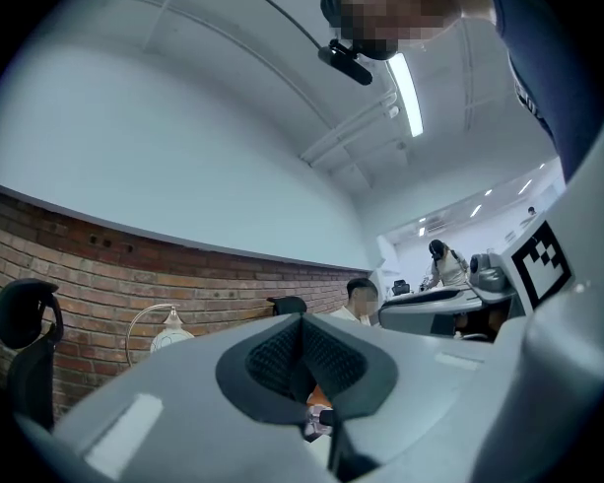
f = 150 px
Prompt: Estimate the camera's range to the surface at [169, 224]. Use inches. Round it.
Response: ~20 in.

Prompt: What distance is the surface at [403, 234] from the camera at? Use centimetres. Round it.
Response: ~483 cm.

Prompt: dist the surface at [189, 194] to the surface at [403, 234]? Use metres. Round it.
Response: ~6.03 m.

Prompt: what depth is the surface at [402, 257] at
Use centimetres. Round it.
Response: ~495 cm.

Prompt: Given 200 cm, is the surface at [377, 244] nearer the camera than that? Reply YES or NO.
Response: NO.

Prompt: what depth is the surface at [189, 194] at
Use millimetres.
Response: ~614 mm.

